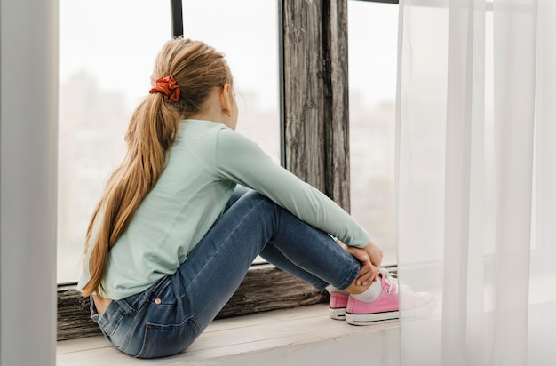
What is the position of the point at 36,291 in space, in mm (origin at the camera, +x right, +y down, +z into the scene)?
(-339, 153, 884)

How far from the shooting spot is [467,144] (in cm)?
117

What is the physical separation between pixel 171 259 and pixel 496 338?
0.65 m

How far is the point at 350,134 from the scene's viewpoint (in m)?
1.81

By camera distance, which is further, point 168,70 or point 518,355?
point 168,70

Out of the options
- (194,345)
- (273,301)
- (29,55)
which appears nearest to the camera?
(29,55)

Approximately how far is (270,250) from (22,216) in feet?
2.41

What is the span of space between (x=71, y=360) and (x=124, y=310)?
0.15 metres

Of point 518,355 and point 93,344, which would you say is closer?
point 518,355

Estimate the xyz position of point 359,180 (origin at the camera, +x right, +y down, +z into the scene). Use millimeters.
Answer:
(238, -6, 1839)

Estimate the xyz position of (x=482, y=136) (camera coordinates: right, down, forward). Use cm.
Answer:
(38, -9, 118)

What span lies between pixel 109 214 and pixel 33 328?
1.50ft

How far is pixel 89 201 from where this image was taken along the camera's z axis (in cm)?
150

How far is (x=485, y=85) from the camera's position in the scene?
1.18 metres

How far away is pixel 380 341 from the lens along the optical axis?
145 cm

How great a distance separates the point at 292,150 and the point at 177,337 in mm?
627

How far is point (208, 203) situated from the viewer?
1.36 meters

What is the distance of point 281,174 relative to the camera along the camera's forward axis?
4.49 feet

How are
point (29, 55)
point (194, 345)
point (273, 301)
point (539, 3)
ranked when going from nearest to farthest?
point (29, 55) < point (539, 3) < point (194, 345) < point (273, 301)

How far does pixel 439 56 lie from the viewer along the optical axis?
3.90ft

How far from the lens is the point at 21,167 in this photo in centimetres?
85

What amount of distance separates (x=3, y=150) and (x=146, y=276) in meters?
0.51

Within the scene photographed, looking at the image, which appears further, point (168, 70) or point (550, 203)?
point (168, 70)
